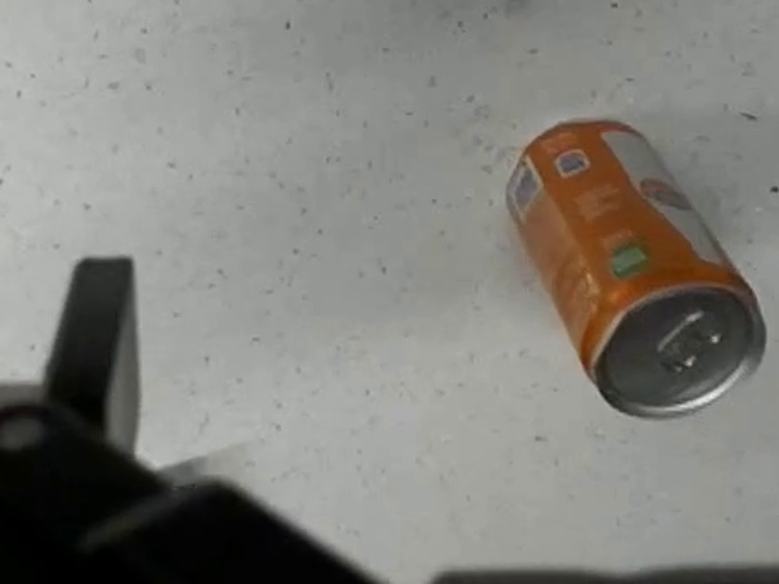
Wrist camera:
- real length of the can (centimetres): 10
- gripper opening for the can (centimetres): 6
